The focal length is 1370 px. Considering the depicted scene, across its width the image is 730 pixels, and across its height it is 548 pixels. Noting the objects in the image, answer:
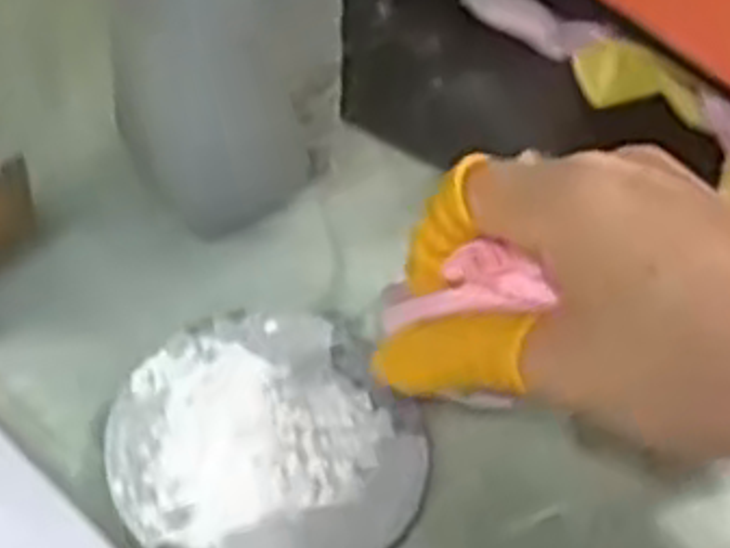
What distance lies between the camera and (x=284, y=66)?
0.37m

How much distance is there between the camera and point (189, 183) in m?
0.39

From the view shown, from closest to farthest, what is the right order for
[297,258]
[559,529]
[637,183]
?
[637,183], [559,529], [297,258]

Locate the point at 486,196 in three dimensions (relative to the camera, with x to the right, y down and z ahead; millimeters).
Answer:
(29, -19, 340)

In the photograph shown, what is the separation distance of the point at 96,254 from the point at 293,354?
86 mm

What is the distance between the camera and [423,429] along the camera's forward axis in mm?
380

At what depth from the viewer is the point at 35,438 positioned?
375 mm

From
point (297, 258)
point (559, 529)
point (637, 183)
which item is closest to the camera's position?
point (637, 183)

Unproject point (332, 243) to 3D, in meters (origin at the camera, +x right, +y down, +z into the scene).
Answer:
(-0.010, -0.009, 0.428)

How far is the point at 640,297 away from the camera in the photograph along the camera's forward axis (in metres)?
0.31

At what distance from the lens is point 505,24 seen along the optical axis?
18.44 inches

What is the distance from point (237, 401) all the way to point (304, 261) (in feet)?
0.22

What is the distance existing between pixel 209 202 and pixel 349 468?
0.09 meters

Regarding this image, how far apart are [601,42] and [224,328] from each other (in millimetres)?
162

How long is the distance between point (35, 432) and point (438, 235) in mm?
125

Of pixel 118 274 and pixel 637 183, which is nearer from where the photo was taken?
pixel 637 183

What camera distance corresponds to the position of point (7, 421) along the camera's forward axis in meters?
0.37

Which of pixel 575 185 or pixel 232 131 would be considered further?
pixel 232 131

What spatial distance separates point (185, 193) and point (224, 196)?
0.038 ft

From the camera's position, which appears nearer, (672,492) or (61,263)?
(672,492)

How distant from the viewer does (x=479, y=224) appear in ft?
1.12

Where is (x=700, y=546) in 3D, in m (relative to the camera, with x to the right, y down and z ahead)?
(0.087, 0.071, 0.369)

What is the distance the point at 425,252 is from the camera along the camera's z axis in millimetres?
359
